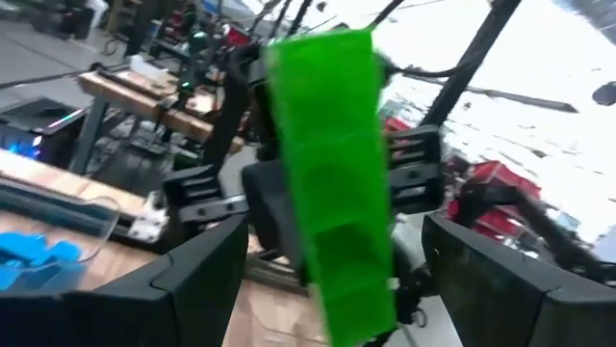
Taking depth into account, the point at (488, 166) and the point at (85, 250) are 5.04 meters apart.
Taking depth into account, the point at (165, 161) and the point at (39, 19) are 3.99 meters apart.
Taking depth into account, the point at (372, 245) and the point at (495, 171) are 5.08 meters apart.
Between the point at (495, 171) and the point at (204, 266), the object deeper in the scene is the point at (495, 171).
